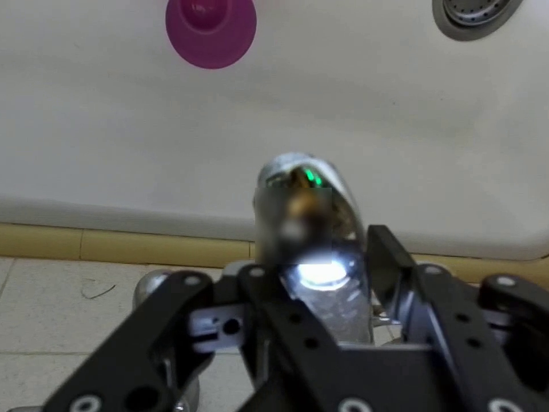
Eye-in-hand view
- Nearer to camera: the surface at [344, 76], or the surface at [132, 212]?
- the surface at [132, 212]
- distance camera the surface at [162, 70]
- 444 millimeters
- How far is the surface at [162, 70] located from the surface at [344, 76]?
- 206 millimeters
